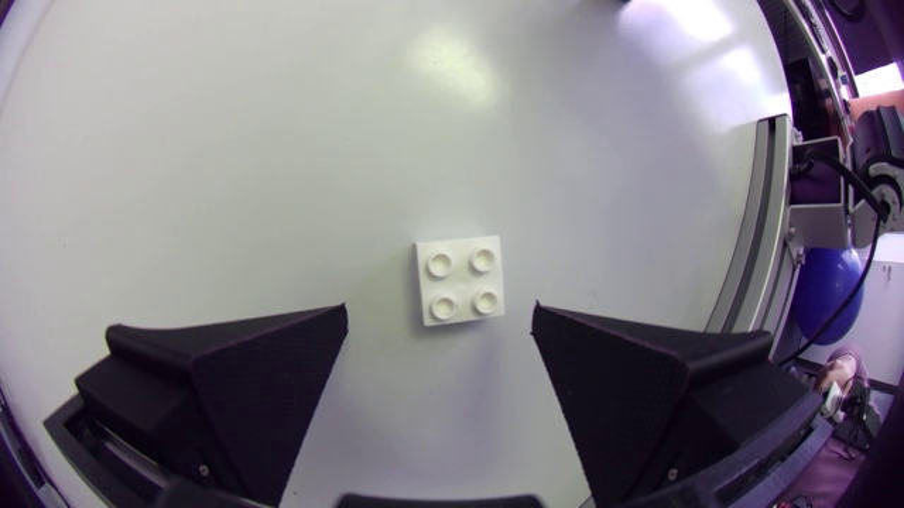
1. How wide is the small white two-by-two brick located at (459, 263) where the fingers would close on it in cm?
The physical width of the small white two-by-two brick located at (459, 263) comes out to 3.3 cm.
